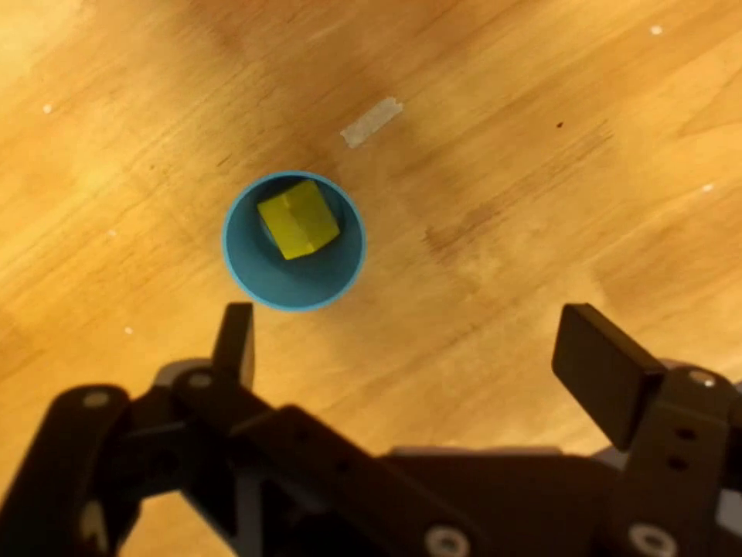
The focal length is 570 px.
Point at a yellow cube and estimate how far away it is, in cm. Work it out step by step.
Position in the image: (300, 221)
Edges: (283, 191), (315, 251)
Size in pixels = √((315 − 283)² + (251 − 191)²) = 68 px
Real size ≈ 4.3 cm
Depth = focal length × real size ÷ size in pixels = 570 × 4.3 ÷ 68 = 36.0 cm
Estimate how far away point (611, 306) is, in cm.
41.5
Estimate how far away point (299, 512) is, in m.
0.08
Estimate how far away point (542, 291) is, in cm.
41.3
